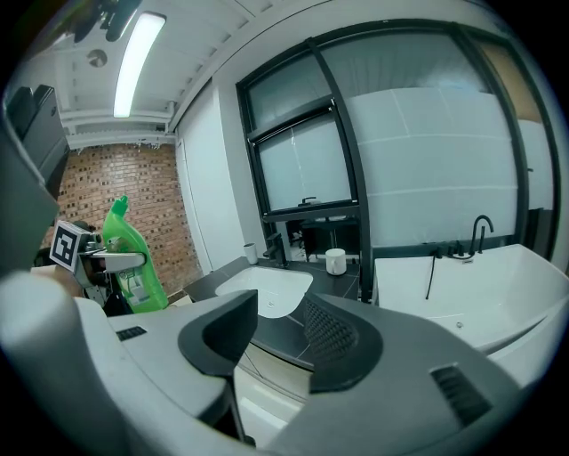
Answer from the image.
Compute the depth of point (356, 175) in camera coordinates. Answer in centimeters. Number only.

83.2

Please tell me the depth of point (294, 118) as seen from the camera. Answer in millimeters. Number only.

914

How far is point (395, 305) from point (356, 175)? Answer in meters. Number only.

0.805

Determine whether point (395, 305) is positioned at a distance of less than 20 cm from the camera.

no

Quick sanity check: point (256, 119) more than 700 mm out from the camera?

yes

